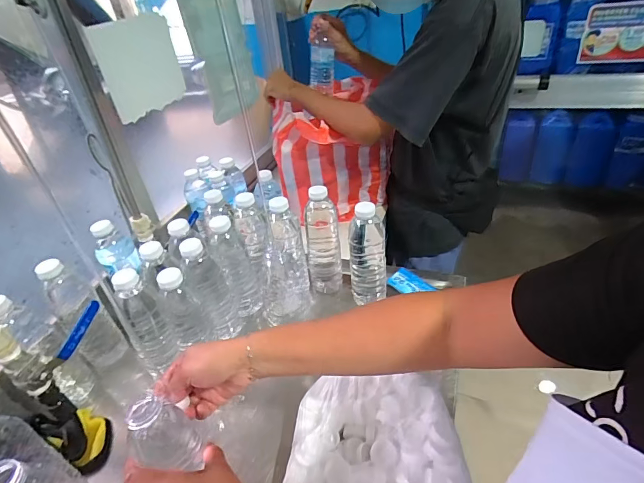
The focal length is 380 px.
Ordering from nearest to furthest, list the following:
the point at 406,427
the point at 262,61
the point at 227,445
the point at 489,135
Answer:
the point at 406,427, the point at 227,445, the point at 489,135, the point at 262,61

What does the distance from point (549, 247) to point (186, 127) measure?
1.89 metres

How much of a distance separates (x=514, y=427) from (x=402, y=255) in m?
0.66

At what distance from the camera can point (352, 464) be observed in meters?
0.47

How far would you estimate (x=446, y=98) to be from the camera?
69.6cm

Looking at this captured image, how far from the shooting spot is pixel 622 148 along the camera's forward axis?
2.04 m

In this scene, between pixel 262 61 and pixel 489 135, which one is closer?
pixel 489 135

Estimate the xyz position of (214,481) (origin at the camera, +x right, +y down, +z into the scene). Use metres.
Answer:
(-0.099, 0.220, 0.351)

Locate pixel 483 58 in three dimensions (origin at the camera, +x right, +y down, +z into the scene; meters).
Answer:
(0.277, -0.313, 0.657)

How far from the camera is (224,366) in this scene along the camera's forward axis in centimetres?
41.3

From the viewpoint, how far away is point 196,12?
877 mm

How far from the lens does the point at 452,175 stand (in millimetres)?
863

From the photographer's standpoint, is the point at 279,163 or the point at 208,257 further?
the point at 279,163

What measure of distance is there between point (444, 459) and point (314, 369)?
0.18 m

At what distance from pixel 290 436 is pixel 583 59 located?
4.320 feet

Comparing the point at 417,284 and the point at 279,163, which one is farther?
the point at 279,163

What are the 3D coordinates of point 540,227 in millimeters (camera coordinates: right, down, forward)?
(1195, -77, 2096)

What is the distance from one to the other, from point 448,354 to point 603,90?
1215 millimetres

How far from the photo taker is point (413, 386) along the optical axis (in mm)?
495

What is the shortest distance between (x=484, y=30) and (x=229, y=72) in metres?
0.63

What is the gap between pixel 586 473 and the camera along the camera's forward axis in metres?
0.23

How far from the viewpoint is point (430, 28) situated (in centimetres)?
63.2

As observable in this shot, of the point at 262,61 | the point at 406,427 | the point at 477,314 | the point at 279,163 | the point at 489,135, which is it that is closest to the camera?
the point at 477,314
